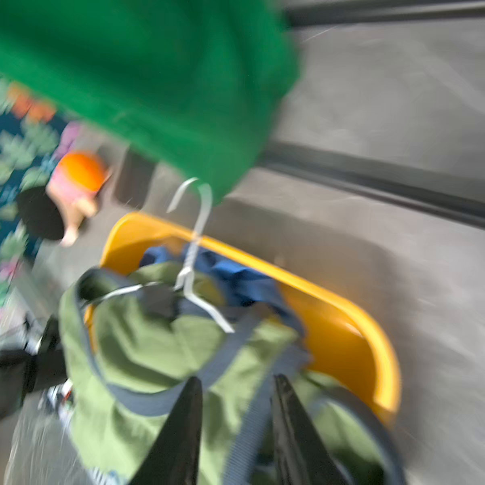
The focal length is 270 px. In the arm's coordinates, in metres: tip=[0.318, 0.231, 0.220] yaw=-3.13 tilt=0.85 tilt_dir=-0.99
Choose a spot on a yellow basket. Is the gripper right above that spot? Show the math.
Yellow basket: at (346, 342)
Where the gripper would land: (230, 391)
Gap right in the image ≈ 0.006 m
Gap up in the image ≈ -0.005 m, ignoring height (the point only appears above the landing spot because of the viewpoint)
Image right, in the arm's axes = (cos(yaw), sin(yaw)) = (cos(-3.13), sin(-3.13)) = (-1.000, -0.012)
Image up, in the arm's axes = (-sin(yaw), cos(yaw)) = (0.012, -1.000)
Move = gap right × image right + gap up × image up = 0.006 × (-1.000, -0.012) + (-0.005) × (0.012, -1.000) = (-0.006, 0.005) m
New position = tip + move = (0.318, 0.231) + (-0.006, 0.005) = (0.312, 0.236) m
Distance to move = √((-0.006)² + 0.005²) = 0.008 m
Lined up (within 0.02 m)? 0.008 < 0.02, so yes
